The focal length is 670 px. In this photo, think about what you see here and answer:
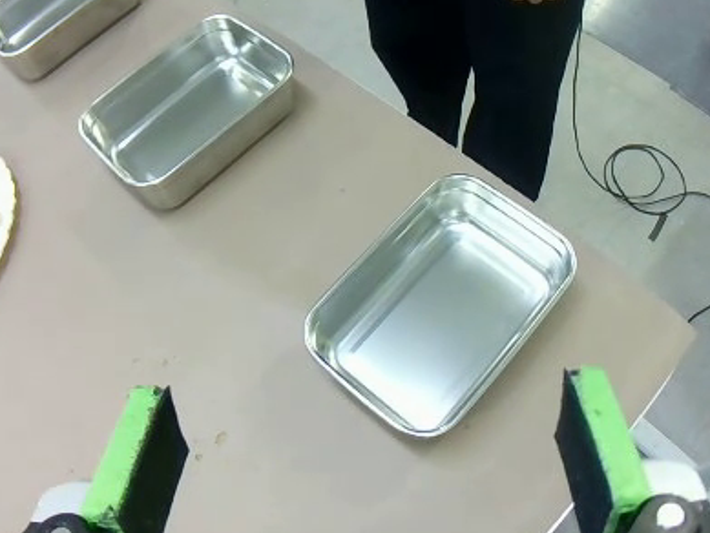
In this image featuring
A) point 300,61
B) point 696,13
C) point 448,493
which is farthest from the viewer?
point 696,13

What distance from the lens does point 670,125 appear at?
5.510 ft

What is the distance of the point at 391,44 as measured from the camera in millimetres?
1048

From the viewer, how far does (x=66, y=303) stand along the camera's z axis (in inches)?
21.15

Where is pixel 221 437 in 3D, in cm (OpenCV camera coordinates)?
(-9.9, 12.7, 47.9)

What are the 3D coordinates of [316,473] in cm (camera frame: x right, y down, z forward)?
(-2.7, 14.7, 45.8)

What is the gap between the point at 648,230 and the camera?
1541mm

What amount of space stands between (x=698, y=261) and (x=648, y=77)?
0.606 m

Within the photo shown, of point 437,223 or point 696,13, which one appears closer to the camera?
point 437,223

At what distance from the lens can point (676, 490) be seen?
95 mm

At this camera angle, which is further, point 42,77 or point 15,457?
point 42,77

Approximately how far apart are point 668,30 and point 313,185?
1.742 m

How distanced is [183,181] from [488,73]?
57.2 centimetres

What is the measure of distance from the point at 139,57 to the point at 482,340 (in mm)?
459

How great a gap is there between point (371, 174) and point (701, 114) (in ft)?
4.968

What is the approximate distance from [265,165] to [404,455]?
0.281m

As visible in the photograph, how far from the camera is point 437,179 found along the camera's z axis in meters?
0.565

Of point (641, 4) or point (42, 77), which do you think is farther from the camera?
point (641, 4)

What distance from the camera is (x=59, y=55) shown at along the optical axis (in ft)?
2.149

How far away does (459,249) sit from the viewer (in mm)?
545

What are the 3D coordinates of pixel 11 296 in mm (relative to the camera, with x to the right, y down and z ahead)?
(-307, 28, 544)

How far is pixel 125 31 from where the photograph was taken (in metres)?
0.683

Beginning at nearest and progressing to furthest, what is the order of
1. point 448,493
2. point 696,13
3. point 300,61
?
1. point 448,493
2. point 300,61
3. point 696,13
